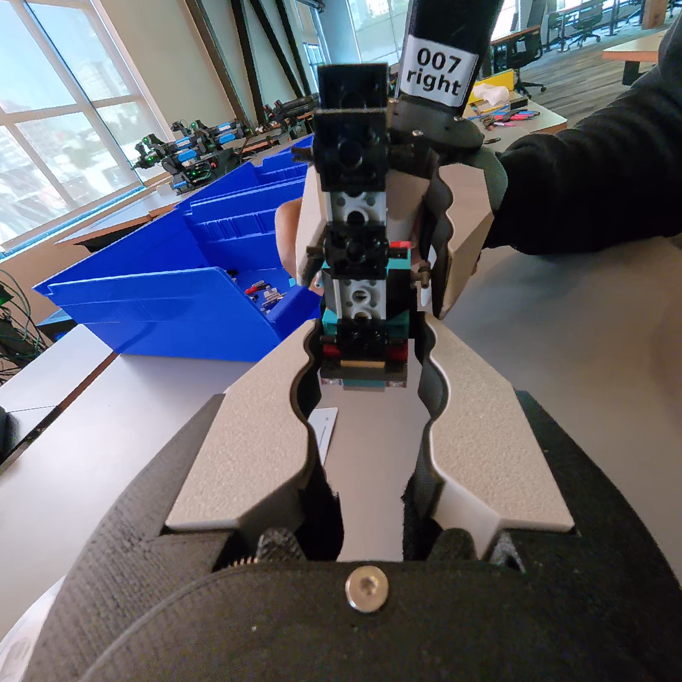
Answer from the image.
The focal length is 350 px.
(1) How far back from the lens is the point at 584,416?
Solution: Around 181mm.
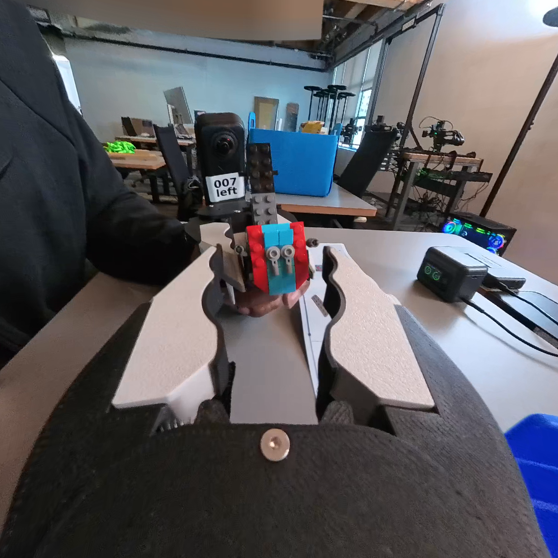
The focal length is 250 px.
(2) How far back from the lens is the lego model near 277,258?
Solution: Around 135mm.
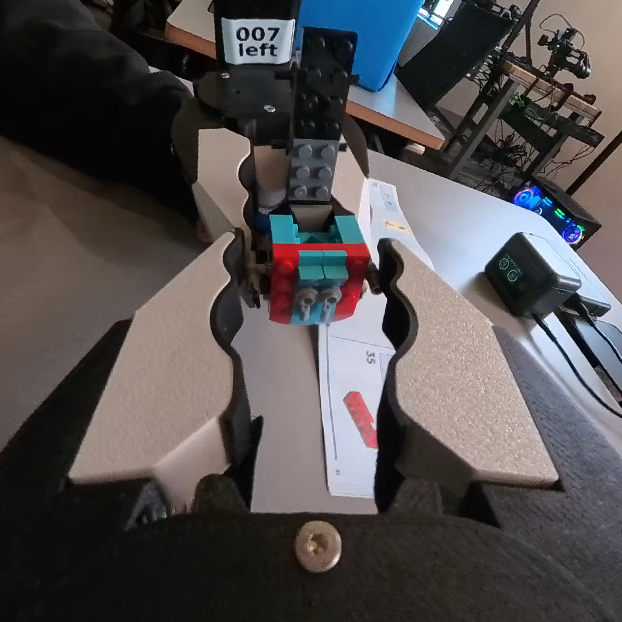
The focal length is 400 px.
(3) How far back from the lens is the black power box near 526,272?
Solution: Around 393mm.
